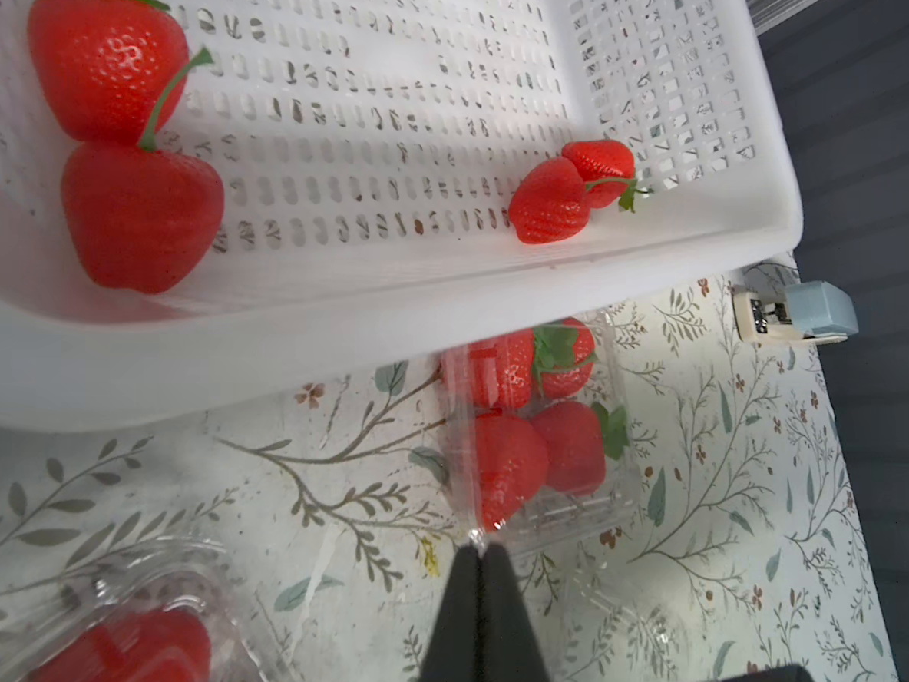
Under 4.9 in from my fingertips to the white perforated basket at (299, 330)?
yep
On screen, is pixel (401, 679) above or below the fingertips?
below
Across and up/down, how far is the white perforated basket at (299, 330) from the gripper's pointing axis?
left: 1.3 in / up: 1.5 in
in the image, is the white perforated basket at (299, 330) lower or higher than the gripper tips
higher
